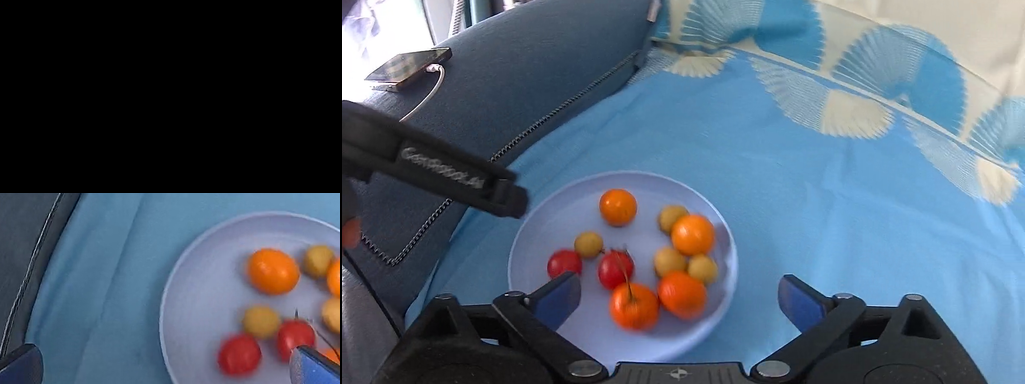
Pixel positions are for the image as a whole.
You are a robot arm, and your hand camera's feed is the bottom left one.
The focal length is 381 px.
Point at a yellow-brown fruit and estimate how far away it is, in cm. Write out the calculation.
Location: (260, 321)
Opposite edges: (243, 316), (278, 327)
Apparent span = sqrt((278 - 243)**2 + (327 - 316)**2) = 37 px
True span ~ 2.7 cm
Depth = focal length * true span / apparent span = 381 * 2.7 / 37 = 27.8 cm
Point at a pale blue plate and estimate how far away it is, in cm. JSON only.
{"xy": [204, 272], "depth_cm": 29.2}
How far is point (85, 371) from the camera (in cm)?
26.7
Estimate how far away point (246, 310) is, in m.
0.284
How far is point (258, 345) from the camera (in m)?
0.270
